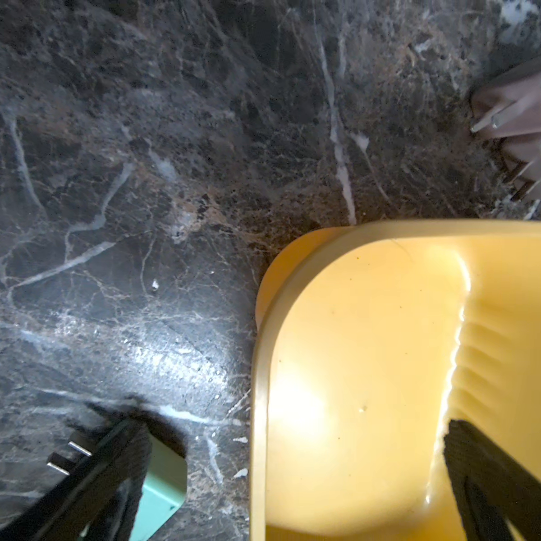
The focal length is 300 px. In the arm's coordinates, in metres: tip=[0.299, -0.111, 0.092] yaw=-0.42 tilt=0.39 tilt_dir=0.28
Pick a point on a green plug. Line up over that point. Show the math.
Green plug: at (162, 482)
Going straight down, the gripper lands at: (252, 330)
Error right in the picture: about -0.050 m
Error up in the picture: about -0.058 m
Picture right, in the arm's axes = (cos(yaw), sin(yaw)) = (cos(-0.42), sin(-0.42)) = (0.913, -0.408)
Picture up, in the arm's axes = (-sin(yaw), cos(yaw)) = (0.408, 0.913)
Move = error right * picture right + error up * picture up = -0.050 * (0.913, -0.408) + (-0.058) * (0.408, 0.913) = (-0.069, -0.033) m
Target = tip + move = (0.299, -0.111) + (-0.069, -0.033) = (0.230, -0.144) m
Length of the move = sqrt((-0.069)^2 + (-0.033)^2) = 0.076 m
Already lined up (within 0.02 m)? 0.076 >= 0.02, so no
